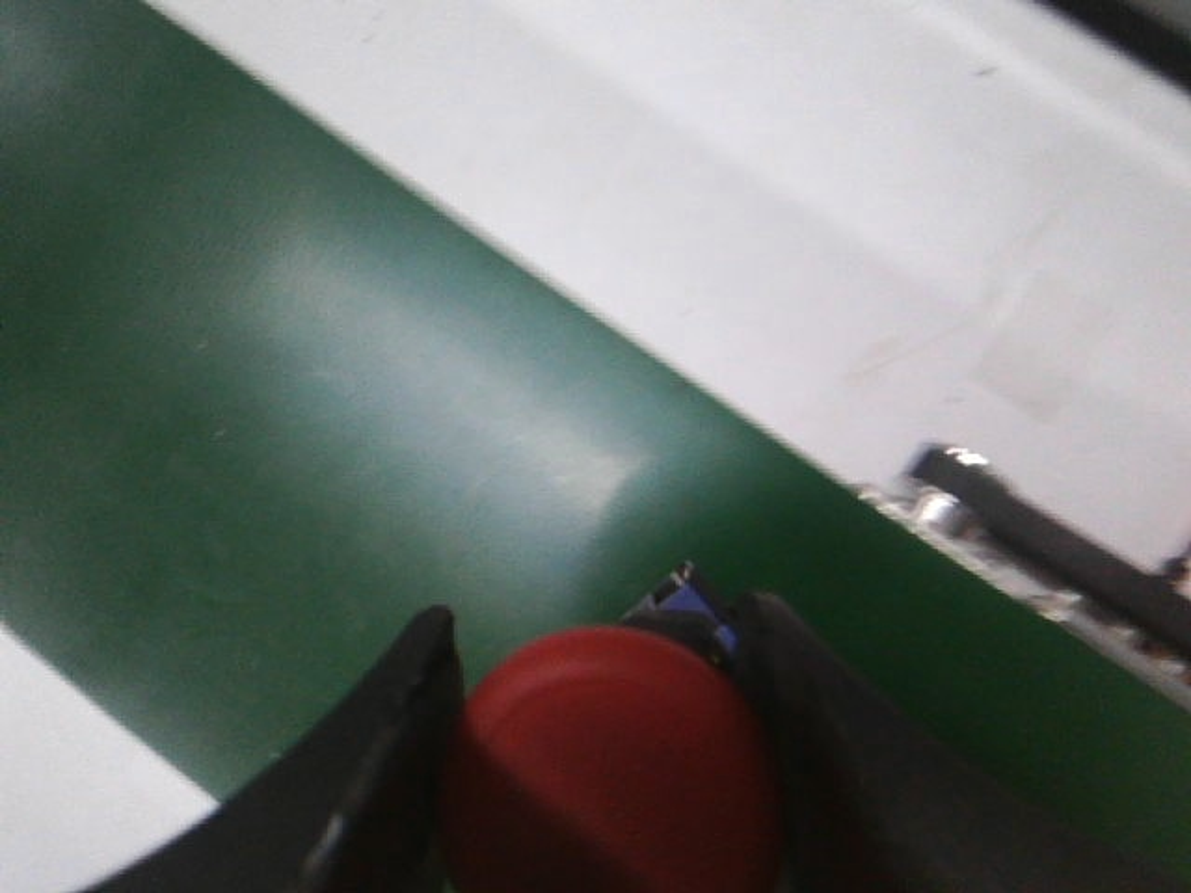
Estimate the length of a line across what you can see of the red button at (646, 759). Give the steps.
True size ≈ 3.3 cm
Opposite edges: (447, 759), (771, 759)
Apparent size = 771 - 447 = 324 px
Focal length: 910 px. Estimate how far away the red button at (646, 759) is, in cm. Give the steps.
Distance = focal length * true size / apparent size = 910 * 3.3 / 324 = 9.3 cm
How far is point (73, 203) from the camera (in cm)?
24.4
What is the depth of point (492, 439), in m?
0.227
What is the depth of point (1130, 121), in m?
0.291
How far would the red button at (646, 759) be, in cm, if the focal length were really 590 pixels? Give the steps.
Distance = focal length * true size / apparent size = 590 * 3.3 / 324 = 6.0 cm
